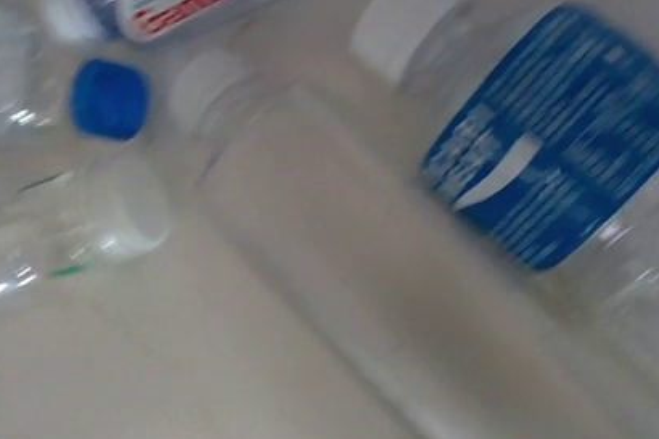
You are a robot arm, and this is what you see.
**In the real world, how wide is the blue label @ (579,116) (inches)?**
2.4 in

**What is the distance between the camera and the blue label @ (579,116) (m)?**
0.154 m

